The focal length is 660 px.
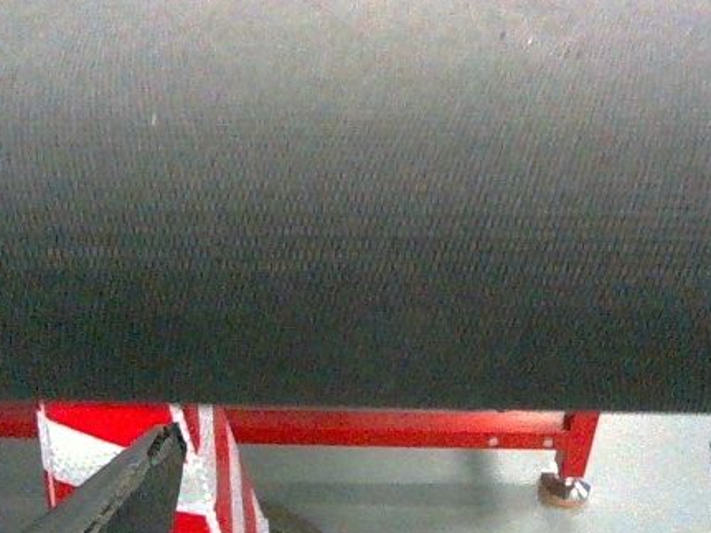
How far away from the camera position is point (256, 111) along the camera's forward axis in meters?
0.158

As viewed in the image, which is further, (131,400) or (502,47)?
(502,47)

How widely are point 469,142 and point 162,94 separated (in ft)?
0.240

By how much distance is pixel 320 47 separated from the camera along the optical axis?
0.195 meters

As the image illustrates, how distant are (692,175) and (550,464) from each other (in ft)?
3.304

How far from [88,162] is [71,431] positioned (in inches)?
19.46

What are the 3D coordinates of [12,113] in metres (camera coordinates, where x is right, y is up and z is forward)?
(-0.078, 0.035, 0.156)

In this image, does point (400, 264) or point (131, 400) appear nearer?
point (400, 264)

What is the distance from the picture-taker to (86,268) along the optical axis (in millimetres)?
147

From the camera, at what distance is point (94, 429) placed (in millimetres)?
576

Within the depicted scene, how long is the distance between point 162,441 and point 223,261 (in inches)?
2.27

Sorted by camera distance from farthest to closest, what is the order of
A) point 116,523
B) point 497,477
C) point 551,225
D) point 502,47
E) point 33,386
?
point 497,477 > point 502,47 > point 33,386 > point 551,225 > point 116,523

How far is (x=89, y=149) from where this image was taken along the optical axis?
150mm

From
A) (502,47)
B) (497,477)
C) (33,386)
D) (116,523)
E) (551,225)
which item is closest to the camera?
(116,523)

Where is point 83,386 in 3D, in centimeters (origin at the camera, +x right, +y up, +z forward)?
(-6.6, -3.0, 16.4)

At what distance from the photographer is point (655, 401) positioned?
0.528 ft

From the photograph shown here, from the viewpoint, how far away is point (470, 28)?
213 millimetres

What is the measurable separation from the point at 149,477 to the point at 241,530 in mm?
687

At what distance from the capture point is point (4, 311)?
0.149 meters

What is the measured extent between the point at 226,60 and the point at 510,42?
0.275 ft

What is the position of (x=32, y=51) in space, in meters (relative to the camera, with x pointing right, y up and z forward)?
(-0.091, 0.060, 0.193)

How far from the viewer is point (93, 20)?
22.7 cm

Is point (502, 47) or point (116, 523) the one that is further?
point (502, 47)
